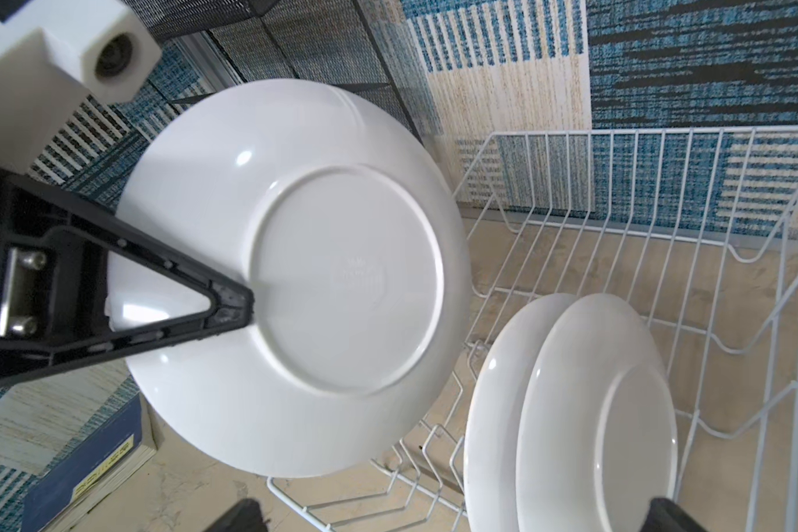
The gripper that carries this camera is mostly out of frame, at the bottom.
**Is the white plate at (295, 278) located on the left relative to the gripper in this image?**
Yes.

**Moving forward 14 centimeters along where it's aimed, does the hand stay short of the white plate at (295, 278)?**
No.

